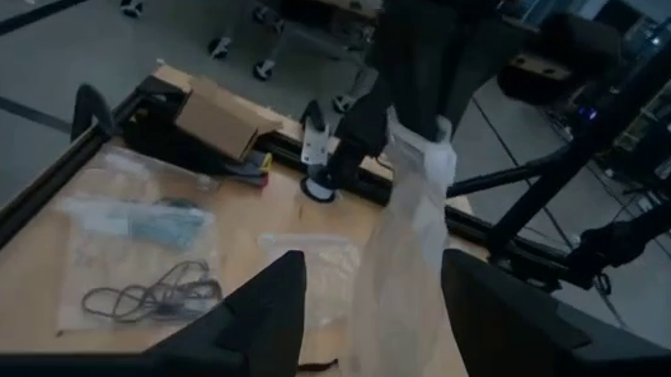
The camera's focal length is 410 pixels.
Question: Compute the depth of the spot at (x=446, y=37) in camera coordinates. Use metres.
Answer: 0.207 metres

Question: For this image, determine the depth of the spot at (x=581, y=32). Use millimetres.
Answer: 217 millimetres

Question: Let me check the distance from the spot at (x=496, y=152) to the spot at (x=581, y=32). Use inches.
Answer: 149.3 inches

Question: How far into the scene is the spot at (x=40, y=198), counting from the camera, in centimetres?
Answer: 45.9 centimetres

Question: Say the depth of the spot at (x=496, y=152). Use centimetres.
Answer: 375.4 centimetres

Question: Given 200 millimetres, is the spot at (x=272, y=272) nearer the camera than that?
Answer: yes

